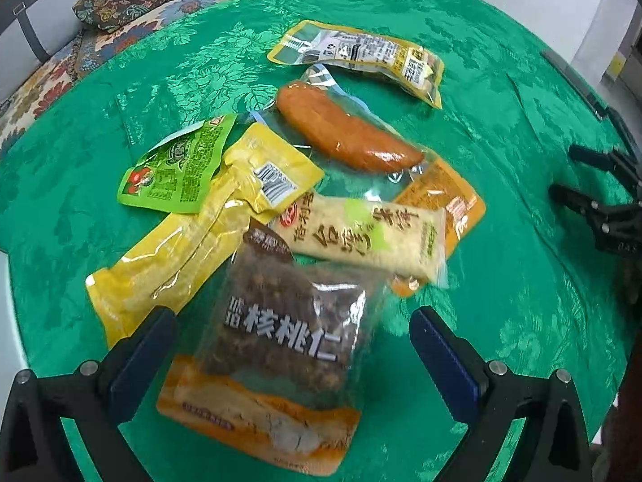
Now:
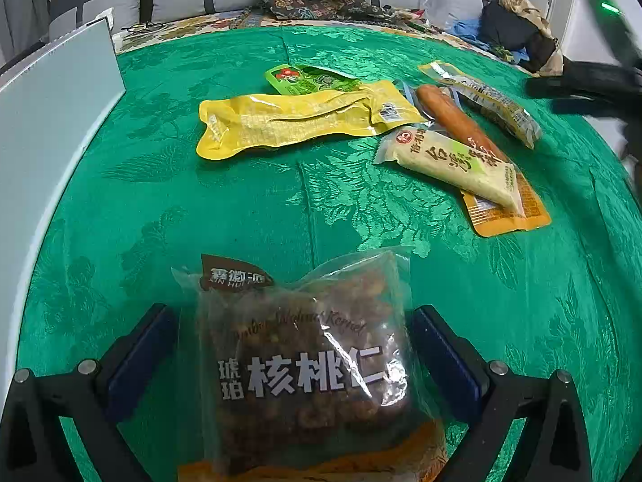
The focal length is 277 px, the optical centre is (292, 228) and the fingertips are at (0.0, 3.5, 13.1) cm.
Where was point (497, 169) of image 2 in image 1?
[411, 232]
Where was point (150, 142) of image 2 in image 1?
[66, 332]
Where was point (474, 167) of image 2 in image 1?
[375, 242]
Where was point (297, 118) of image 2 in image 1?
[176, 269]
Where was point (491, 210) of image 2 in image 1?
[405, 278]
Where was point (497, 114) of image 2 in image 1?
[385, 73]
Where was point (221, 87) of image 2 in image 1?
[80, 215]
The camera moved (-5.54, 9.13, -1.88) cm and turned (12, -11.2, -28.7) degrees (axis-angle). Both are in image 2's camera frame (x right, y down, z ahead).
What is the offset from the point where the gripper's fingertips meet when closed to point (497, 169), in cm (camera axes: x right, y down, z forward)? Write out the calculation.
In image 1: (411, 232)
Lens distortion: too large to triangulate
Depth ≈ 14.0 cm
Right of the camera ≈ 13.3 cm
Down from the camera ≈ -3.8 cm
From the fingertips = (right, down, depth) − fingertips = (13.3, -3.8, 14.0) − (0.0, 3.5, 13.1) = (13.3, -7.3, 0.9) cm
Between the fingers? no
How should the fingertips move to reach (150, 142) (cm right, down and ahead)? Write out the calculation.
In image 1: (66, 332)
Lens distortion: noticeable, but triangulation still works here
Without the rotation = (66, 332) rotated by (-12, 11.2, 28.7) degrees = (102, 278)
Parallax in y = 278 − 142 = 136 px
Pixels from centre = 278 − 228 = 50 px
Depth = (focal length × move down − pixels from centre × move ahead) / parallax = (277 × 9.13 − 50 × (-1.88)) / 136 = (2529.01 − (-94)) / 136 = 2623.01 / 136 = 19.3 cm
Right of the camera ≈ -11.3 cm
Down from the camera ≈ -6.9 cm
From the fingertips = (right, down, depth) − fingertips = (-11.3, -6.9, 19.3) − (0.0, 3.5, 13.1) = (-11.3, -10.4, 6.2) cm
Between the fingers? no
